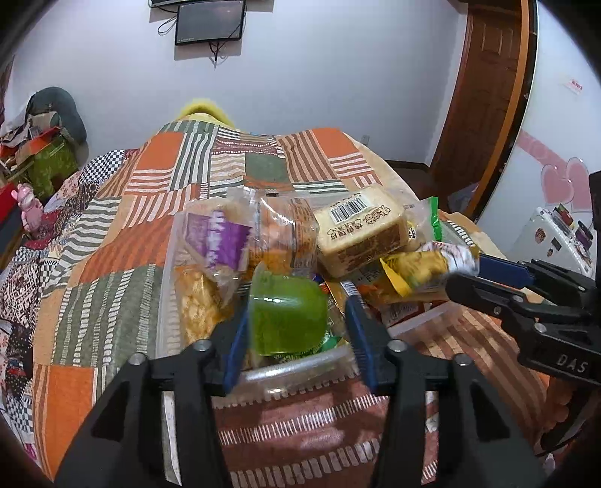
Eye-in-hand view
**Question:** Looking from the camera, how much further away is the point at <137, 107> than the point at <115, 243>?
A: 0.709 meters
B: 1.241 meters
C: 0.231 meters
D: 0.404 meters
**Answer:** A

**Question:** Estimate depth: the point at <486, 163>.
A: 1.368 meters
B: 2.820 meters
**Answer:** A

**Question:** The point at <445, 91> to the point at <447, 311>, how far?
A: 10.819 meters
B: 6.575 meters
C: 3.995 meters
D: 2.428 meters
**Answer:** D

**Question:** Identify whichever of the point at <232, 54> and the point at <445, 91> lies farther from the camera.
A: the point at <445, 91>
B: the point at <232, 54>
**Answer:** A

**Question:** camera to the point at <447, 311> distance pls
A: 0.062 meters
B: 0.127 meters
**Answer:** B

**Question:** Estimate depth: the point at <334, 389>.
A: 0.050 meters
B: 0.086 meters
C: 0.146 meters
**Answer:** C

